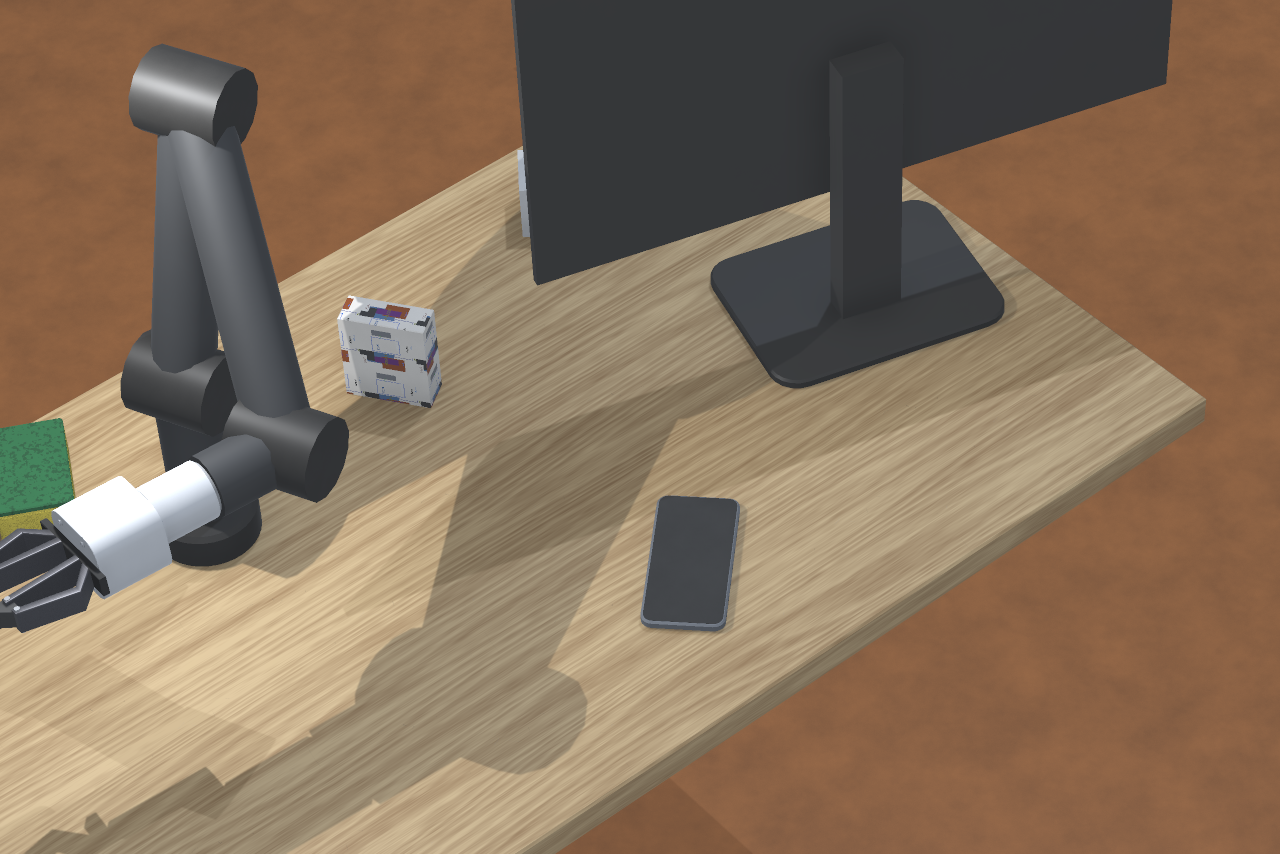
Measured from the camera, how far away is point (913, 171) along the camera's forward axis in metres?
4.68

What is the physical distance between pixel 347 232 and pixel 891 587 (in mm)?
1688

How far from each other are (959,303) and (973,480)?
20.2 centimetres

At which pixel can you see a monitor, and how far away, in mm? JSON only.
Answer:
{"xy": [796, 126], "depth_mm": 3155}

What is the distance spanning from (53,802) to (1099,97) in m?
1.07

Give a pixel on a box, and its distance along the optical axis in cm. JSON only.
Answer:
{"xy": [389, 351], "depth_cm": 321.5}

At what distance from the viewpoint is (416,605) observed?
3093 mm

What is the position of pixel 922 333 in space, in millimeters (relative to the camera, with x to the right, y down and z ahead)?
(241, -80, 3277)

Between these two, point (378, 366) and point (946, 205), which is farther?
point (946, 205)

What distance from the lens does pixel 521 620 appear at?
3078 mm

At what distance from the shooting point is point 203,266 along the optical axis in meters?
2.91

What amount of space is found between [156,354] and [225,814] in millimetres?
365

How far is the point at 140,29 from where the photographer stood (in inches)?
193.97

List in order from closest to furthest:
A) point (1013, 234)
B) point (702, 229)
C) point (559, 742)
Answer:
point (559, 742), point (702, 229), point (1013, 234)

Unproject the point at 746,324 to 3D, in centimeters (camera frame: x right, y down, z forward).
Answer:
(9.1, -8.8, 329.4)

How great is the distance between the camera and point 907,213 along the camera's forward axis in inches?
133.27

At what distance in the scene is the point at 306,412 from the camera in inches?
113.86

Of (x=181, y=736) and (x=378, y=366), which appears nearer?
(x=181, y=736)

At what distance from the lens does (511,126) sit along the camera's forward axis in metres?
4.76
